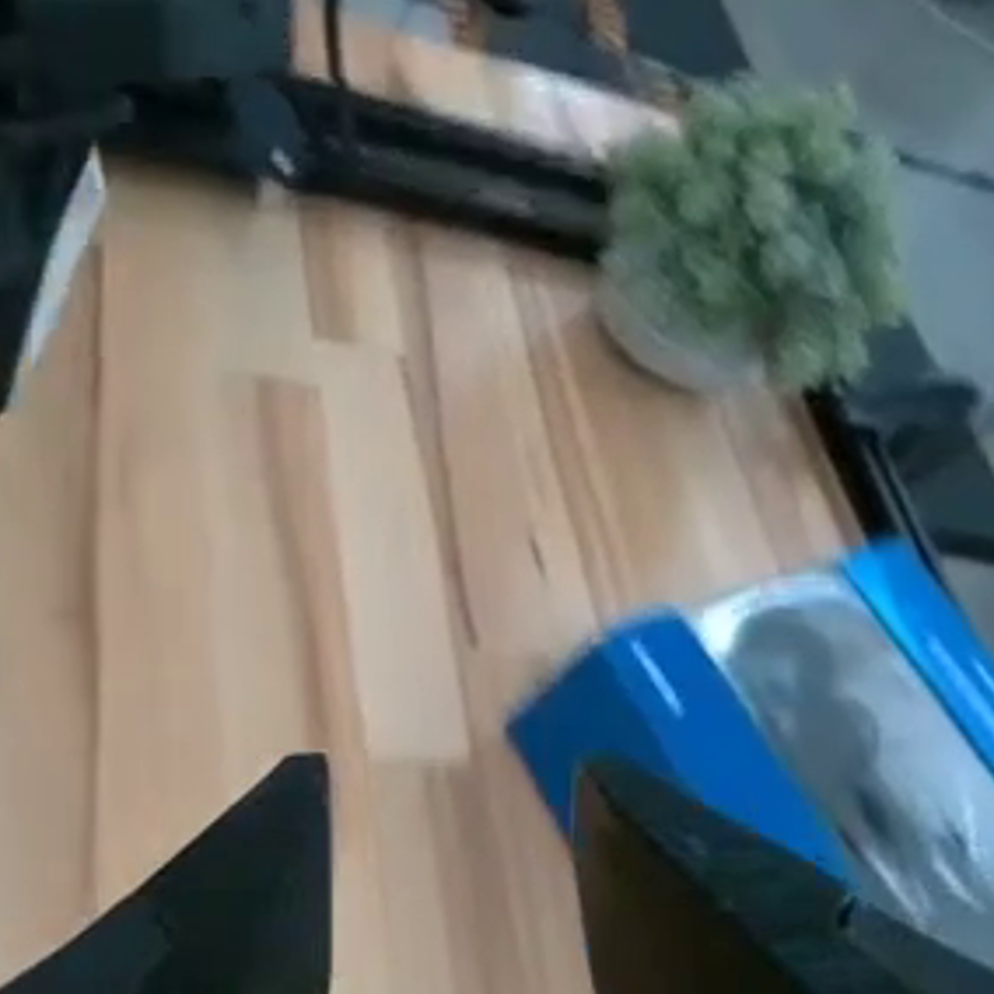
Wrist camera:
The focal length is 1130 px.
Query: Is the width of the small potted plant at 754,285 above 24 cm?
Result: No
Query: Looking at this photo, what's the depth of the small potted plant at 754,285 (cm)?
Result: 49.6 cm
